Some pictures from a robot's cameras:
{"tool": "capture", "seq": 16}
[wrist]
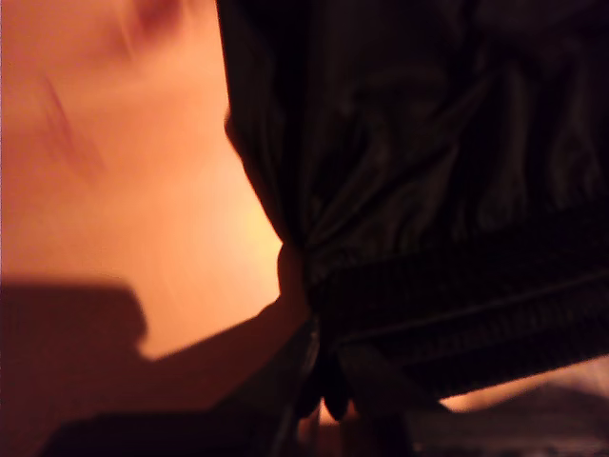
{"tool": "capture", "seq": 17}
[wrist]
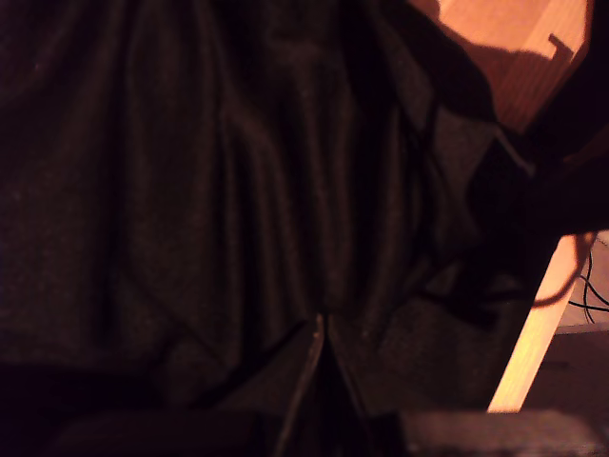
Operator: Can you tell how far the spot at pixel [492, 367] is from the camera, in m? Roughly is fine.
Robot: That's 0.19 m.
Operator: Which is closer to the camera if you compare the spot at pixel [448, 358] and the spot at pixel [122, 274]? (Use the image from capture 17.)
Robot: the spot at pixel [122, 274]
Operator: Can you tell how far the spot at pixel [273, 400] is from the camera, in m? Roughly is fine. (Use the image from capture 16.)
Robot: It's 0.08 m away.
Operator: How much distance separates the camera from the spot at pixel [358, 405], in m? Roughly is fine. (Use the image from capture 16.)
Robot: It's about 0.08 m away.
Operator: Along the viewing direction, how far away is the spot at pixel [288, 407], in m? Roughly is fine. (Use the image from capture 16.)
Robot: I'd estimate 0.08 m.
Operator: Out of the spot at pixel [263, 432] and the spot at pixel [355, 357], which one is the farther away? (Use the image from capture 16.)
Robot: The spot at pixel [355, 357] lies farther out.
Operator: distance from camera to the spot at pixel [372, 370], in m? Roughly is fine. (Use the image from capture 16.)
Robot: About 0.09 m from the camera.
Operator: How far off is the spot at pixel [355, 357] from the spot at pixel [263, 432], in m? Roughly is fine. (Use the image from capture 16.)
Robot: That's roughly 0.04 m.
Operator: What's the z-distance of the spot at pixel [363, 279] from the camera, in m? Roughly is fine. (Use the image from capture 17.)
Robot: The camera is 0.18 m from the spot at pixel [363, 279].
